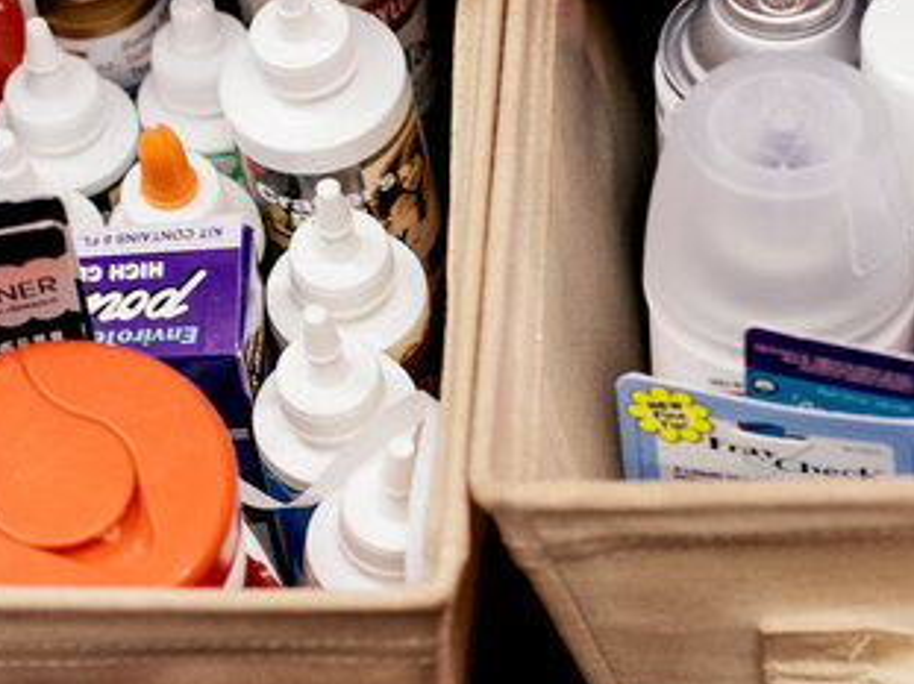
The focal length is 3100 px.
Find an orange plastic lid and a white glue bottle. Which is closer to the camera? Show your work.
Orange plastic lid: pixel (60, 477), depth ≈ 72.7 cm
White glue bottle: pixel (330, 118), depth ≈ 81.7 cm
Comparison: 72.7 < 81.7
Closer to the camera: orange plastic lid
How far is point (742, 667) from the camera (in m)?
0.719
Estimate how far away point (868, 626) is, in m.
0.703
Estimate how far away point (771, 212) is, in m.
0.717
